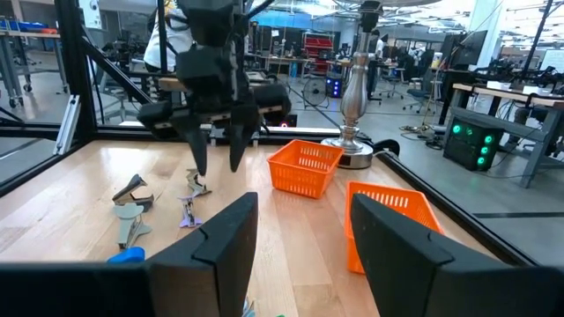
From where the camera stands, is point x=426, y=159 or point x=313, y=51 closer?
point x=426, y=159
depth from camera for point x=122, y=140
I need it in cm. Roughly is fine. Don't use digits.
seventy-two centimetres
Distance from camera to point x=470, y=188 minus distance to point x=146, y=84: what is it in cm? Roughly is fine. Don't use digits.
fifty-three centimetres
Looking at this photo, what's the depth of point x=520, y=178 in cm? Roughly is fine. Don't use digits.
two hundred eighty-seven centimetres
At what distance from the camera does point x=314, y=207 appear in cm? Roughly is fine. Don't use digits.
forty-eight centimetres
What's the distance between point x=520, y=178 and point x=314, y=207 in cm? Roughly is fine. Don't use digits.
three hundred thirty-seven centimetres
